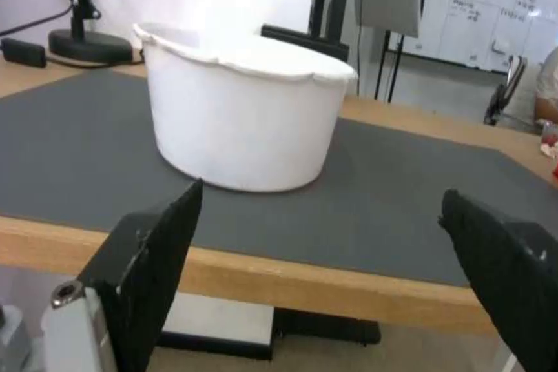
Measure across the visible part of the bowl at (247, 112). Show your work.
True span ≈ 18.4 cm
Opposite edges: (150, 102), (335, 122)
Apparent span = √((335 - 150)² + (122 - 102)²) = 186 px
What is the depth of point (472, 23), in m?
2.695
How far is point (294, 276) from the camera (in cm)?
25.3
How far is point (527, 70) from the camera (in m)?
2.038
